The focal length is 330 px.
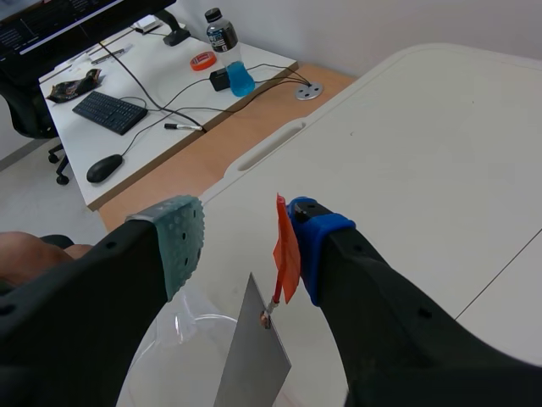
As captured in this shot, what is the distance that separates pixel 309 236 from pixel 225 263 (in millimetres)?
237

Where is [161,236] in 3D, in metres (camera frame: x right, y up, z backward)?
(-0.031, -0.010, -0.090)

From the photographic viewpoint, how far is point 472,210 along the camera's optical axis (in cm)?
28.0

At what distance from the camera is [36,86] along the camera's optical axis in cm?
197.6

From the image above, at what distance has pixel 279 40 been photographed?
97.7 centimetres

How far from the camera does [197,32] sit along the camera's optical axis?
142.3 centimetres

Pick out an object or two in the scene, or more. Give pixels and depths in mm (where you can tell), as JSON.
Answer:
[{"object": "plate", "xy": [254, 356]}, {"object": "keyboard", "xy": [112, 112], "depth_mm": 1067}, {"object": "orange handle", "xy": [285, 248]}, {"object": "beaker", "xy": [182, 338]}]

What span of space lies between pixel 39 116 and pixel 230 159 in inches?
75.39

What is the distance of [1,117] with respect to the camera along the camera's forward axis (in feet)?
8.238

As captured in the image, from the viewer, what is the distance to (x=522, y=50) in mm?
485

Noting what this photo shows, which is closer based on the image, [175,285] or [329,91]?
[175,285]

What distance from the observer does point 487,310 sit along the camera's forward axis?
0.230 meters

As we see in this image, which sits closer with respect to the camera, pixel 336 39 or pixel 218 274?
pixel 218 274

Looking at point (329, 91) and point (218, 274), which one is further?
point (329, 91)

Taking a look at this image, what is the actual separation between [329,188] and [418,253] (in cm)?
10.8

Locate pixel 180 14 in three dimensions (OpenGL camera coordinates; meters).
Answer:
(-0.421, 0.825, -1.450)

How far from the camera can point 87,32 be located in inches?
41.50

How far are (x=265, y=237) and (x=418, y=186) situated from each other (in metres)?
0.153
